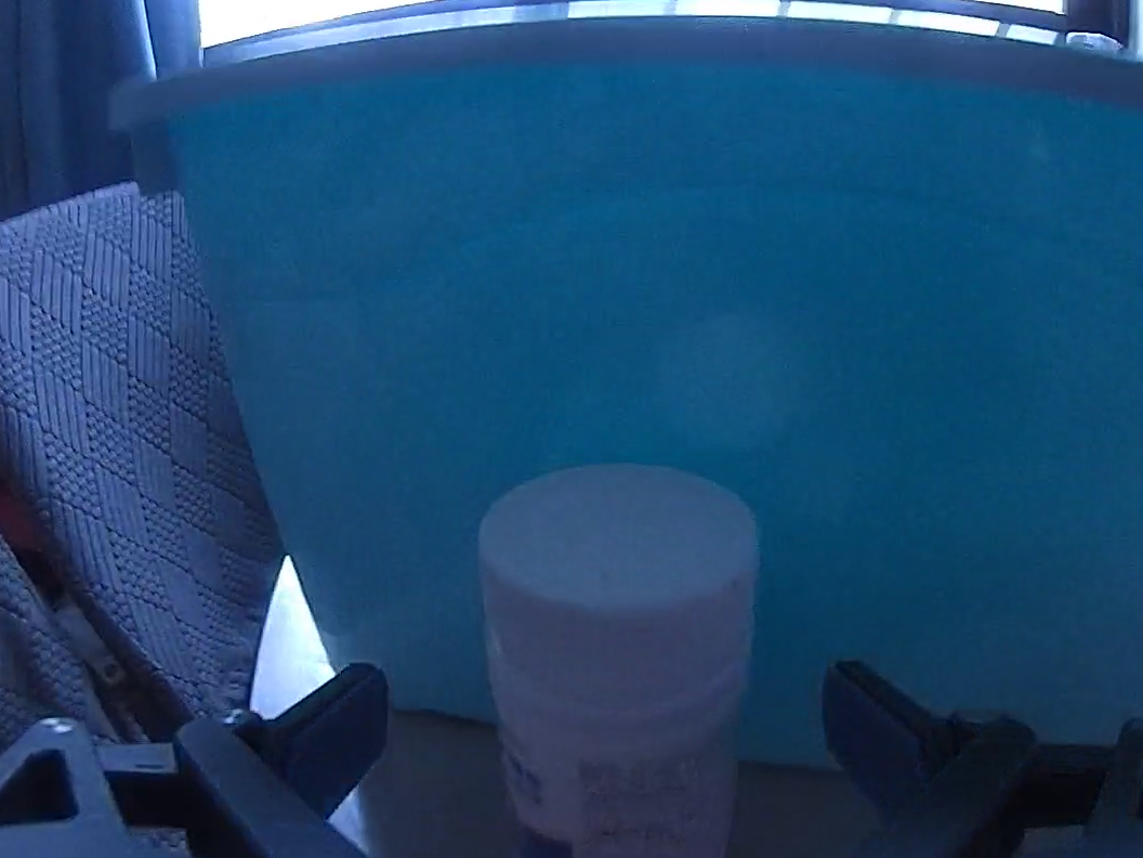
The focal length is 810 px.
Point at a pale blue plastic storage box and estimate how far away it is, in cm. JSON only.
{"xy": [1024, 339], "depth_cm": 12.5}
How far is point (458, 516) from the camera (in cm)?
17.8
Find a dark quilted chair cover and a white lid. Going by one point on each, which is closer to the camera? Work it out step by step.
Dark quilted chair cover: at (79, 310), depth ≈ 59.7 cm
White lid: at (615, 574), depth ≈ 12.1 cm
Compare the depths: 12.1 < 59.7
Answer: white lid
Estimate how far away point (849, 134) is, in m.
0.11
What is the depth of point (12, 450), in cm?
50.4
